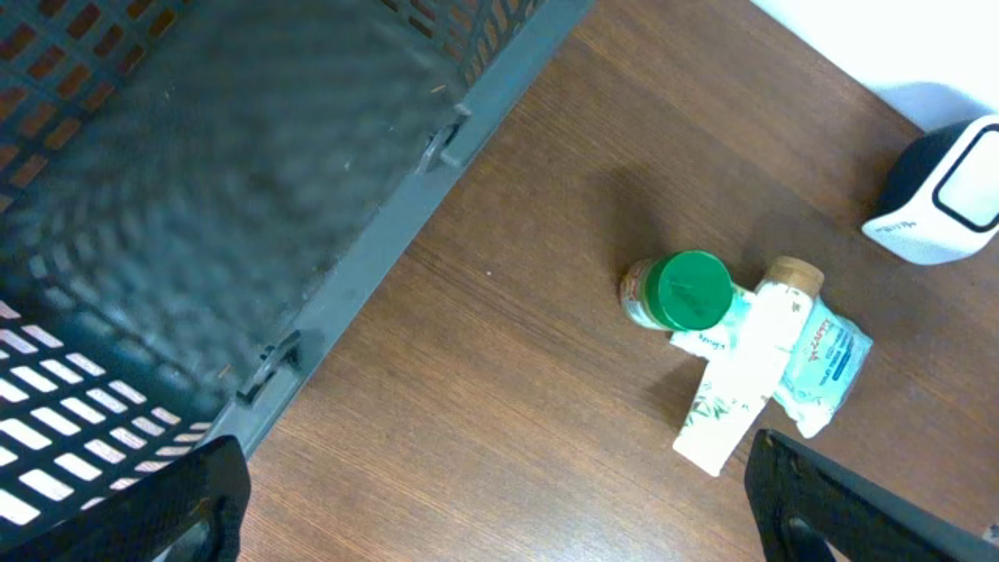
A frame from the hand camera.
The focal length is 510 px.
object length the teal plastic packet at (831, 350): 11cm
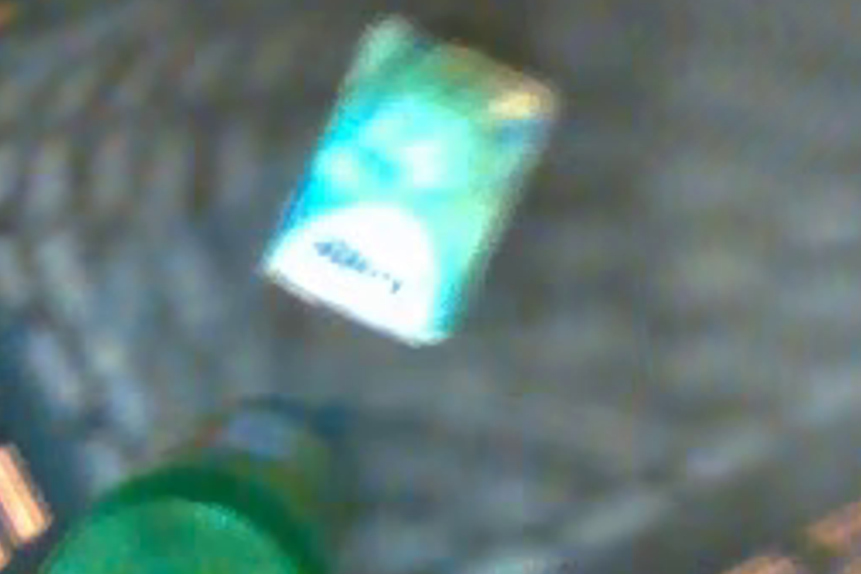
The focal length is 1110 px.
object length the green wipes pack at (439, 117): 8cm
